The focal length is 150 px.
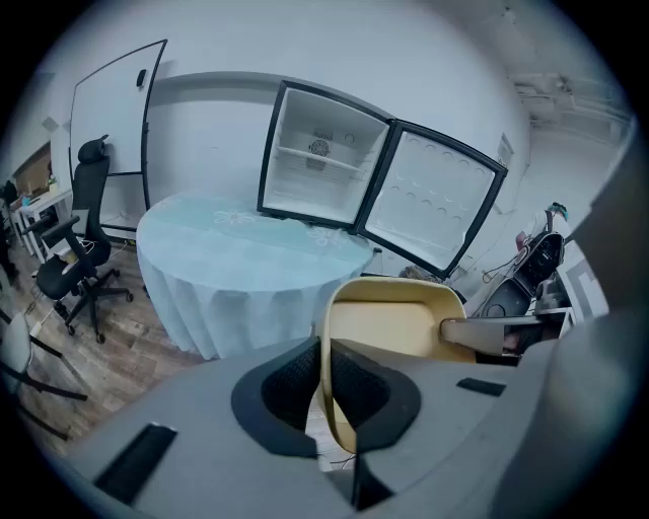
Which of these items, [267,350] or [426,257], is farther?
[426,257]

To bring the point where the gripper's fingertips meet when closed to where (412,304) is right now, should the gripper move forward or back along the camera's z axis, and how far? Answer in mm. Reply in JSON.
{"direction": "forward", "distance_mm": 50}

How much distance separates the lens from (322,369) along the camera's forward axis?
95 millimetres

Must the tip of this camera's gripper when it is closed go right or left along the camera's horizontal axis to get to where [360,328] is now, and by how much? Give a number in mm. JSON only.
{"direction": "right", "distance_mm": 27}

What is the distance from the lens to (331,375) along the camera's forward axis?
9.3 cm

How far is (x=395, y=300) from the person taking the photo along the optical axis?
0.15m

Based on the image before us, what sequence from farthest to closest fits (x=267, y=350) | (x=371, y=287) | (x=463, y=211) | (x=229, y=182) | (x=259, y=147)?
(x=229, y=182) > (x=259, y=147) > (x=463, y=211) > (x=371, y=287) > (x=267, y=350)

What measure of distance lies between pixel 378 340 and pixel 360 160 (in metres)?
0.70

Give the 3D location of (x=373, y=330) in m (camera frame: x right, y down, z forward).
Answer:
(0.050, 0.073, 0.143)

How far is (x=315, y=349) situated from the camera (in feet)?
0.31

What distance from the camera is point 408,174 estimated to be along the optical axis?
44.9 centimetres

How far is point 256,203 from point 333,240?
0.42 metres

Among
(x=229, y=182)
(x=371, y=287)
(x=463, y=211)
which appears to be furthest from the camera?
(x=229, y=182)

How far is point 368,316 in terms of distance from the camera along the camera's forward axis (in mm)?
146

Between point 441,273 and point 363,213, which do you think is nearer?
point 441,273

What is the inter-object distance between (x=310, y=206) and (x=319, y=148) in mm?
277

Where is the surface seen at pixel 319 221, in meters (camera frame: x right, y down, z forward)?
(-0.020, -0.157, 0.616)

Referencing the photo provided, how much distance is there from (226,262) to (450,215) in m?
0.68

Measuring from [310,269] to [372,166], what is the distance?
0.46m

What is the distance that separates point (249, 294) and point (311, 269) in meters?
0.17

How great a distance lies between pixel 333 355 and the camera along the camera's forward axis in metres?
0.09

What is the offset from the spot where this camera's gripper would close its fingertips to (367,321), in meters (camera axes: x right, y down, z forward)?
(0.035, 0.009, 0.034)

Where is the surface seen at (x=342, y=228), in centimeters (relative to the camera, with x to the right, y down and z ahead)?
(7.7, -13.7, 66.3)

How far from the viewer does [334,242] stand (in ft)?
1.80

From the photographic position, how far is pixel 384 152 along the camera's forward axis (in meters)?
0.46

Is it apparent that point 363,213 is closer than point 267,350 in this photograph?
No

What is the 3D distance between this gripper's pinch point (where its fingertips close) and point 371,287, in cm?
5.4
